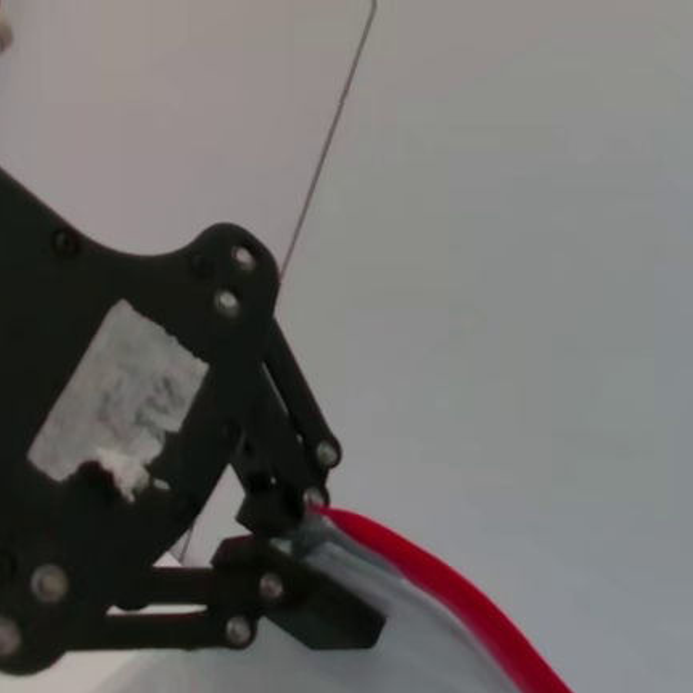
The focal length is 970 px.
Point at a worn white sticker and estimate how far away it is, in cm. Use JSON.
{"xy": [129, 394], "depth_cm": 12.5}
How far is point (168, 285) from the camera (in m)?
0.131
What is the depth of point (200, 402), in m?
0.131
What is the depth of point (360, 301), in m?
0.452
